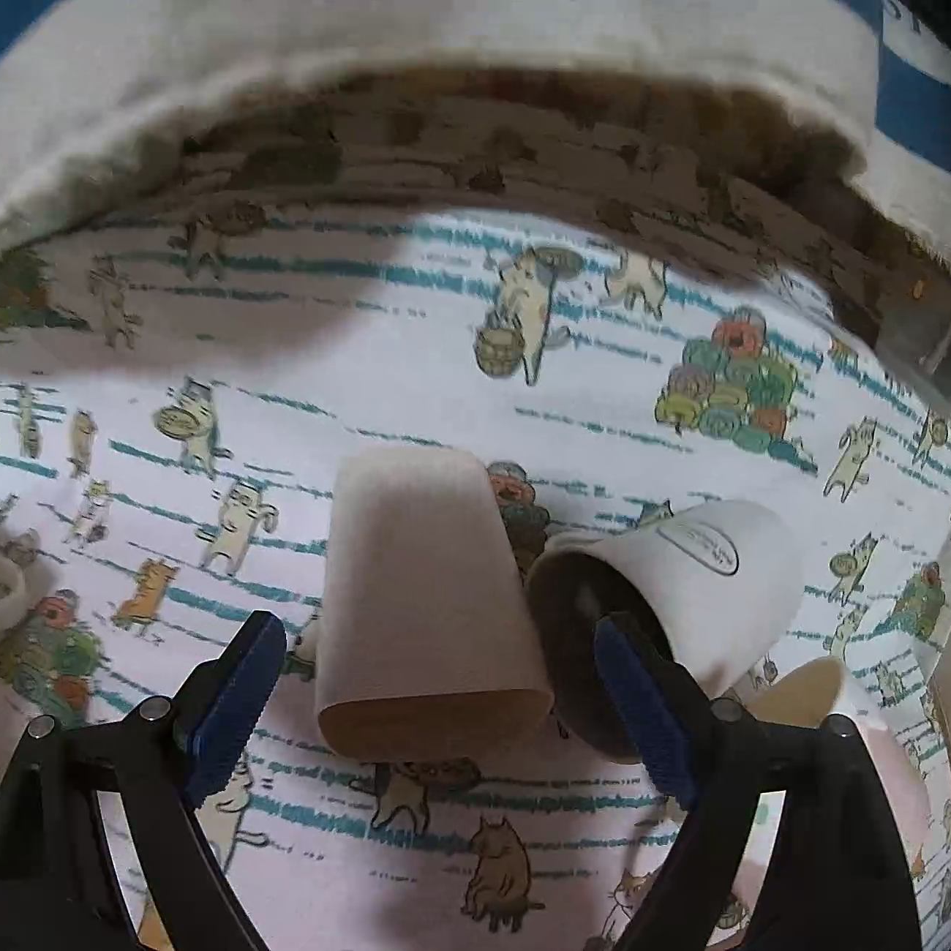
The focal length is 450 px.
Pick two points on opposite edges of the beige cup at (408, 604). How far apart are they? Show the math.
Real size ≈ 6.0 cm
Endpoints: (323, 604), (525, 604)
Size in the image = 525 - 323 = 202 px
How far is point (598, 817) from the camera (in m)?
0.131
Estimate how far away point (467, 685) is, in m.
0.103
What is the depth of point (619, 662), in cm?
9.3
